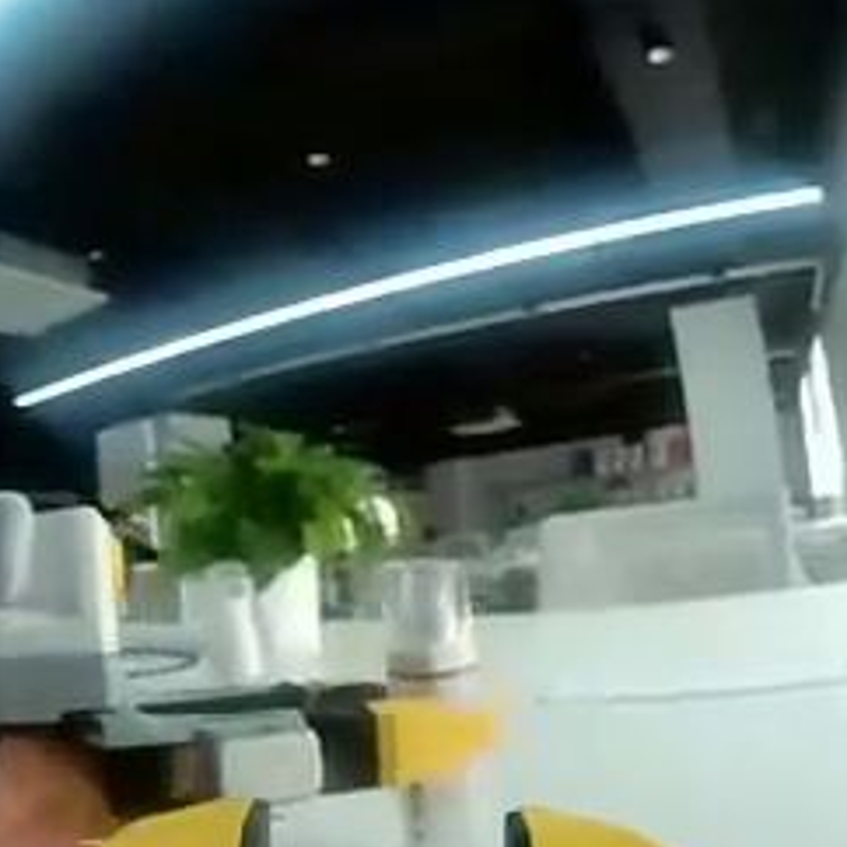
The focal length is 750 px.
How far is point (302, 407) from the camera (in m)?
5.545
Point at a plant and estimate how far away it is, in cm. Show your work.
Location: (260, 502)
Edge pixels: (160, 532), (375, 469)
Size in the image = sqrt((375 - 160)^2 + (532 - 469)^2) = 224 px
Physical size: about 30.4 cm
Distance from the camera = focal length * physical size / size in the image = 750 * 30.4 / 224 = 101.8 cm
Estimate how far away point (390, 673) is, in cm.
26.6
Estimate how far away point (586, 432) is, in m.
5.309
